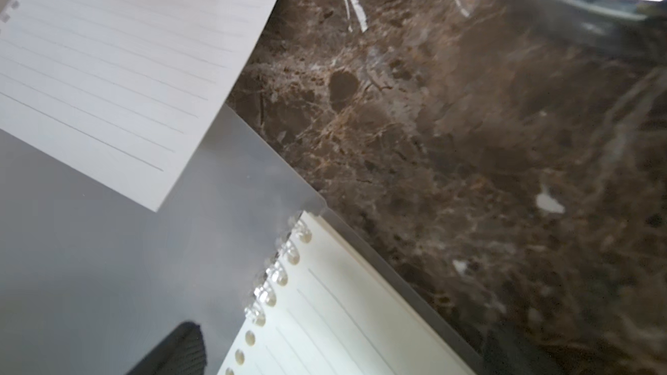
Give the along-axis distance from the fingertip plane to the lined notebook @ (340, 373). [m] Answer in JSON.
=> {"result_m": 0.009}
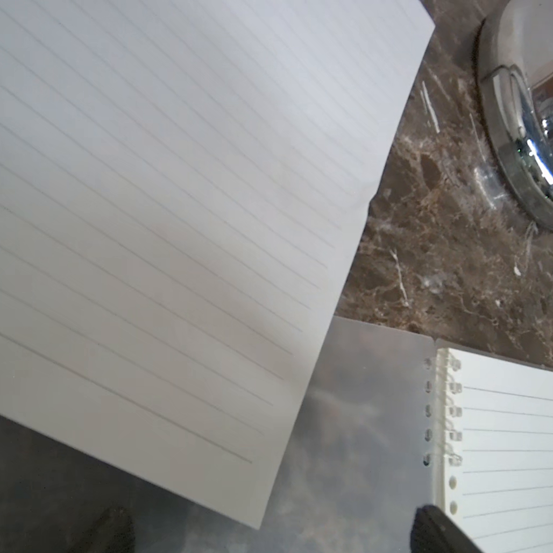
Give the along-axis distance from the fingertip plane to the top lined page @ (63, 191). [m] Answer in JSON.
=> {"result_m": 0.043}
